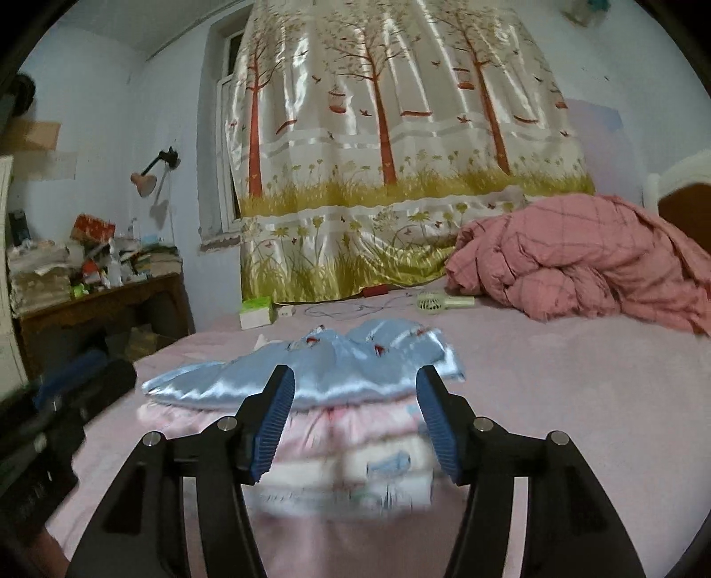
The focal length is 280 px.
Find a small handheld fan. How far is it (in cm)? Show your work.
Position in the image: (428, 302)
Opposite edges: (416, 302), (474, 304)
Size in the image = √((474 - 416)² + (304 - 302)²) = 58 px
Real size ≈ 16.1 cm
Distance = focal length × real size / size in the image = 280 × 16.1 / 58 = 77.7 cm
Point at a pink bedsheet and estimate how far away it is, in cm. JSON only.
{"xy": [519, 366], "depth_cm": 36.4}
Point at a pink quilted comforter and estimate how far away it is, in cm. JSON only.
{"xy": [589, 255], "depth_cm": 48.0}
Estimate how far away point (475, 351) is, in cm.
44.1
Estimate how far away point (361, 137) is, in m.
0.900
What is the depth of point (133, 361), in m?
0.817
